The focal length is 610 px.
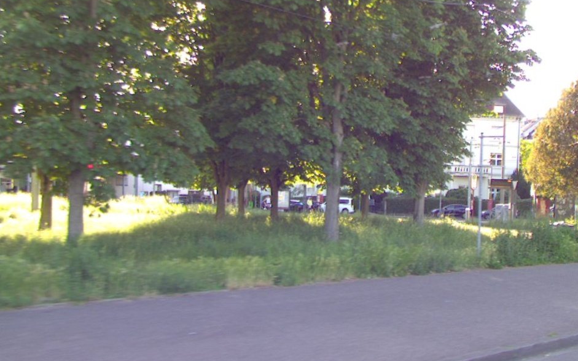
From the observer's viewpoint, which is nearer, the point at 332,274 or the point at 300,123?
the point at 332,274

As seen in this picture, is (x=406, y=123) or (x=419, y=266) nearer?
(x=419, y=266)

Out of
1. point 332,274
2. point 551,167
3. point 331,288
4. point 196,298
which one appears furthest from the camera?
point 551,167

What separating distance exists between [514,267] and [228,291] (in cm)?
719

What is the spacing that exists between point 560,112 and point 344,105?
23946 mm

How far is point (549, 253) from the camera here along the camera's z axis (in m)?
15.1

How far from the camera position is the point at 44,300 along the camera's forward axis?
804 centimetres

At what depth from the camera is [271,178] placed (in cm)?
3337

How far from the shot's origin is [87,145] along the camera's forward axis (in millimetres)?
14604

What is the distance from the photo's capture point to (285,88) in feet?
57.8

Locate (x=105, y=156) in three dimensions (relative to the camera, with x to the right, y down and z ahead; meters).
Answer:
(-4.12, -0.51, 14.05)

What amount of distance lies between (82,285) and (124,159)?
668cm

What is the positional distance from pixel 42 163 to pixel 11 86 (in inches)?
66.0

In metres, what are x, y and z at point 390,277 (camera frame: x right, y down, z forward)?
(1.87, 1.70, 10.98)

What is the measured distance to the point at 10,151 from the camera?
13502 millimetres

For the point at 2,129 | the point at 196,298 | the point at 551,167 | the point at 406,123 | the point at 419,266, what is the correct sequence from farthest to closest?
the point at 551,167, the point at 406,123, the point at 2,129, the point at 419,266, the point at 196,298

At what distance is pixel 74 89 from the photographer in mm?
14619

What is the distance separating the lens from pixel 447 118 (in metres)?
25.1

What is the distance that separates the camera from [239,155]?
23706 millimetres

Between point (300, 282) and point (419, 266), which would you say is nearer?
point (300, 282)

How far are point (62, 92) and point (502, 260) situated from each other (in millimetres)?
10787

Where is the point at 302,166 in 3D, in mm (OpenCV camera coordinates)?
(747, -702, 32247)

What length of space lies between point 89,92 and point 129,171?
191 cm
